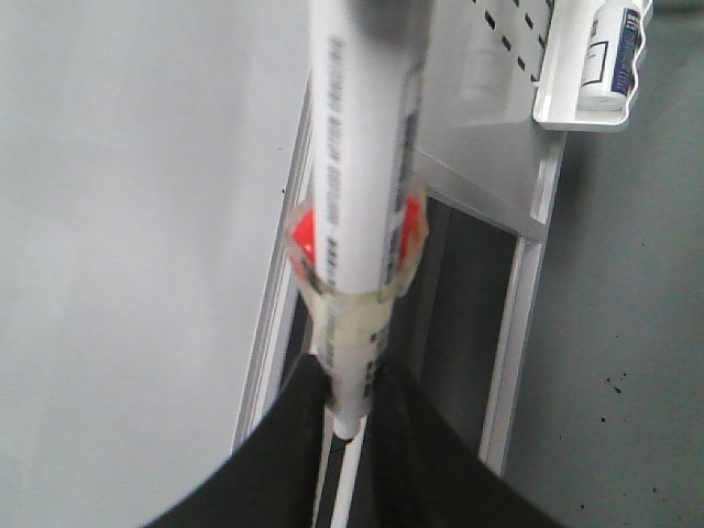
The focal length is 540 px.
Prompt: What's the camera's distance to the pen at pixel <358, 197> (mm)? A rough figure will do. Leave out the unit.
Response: 81

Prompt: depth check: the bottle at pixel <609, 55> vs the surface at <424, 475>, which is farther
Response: bottle at pixel <609, 55>

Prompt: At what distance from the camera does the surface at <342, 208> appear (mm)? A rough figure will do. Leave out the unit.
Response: 83

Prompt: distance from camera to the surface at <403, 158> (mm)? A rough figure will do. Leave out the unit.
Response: 80

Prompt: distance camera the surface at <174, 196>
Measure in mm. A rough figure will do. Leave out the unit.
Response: 200

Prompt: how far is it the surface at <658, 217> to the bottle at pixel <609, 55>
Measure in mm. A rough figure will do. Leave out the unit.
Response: 489

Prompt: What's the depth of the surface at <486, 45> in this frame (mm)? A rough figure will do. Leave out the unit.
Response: 427

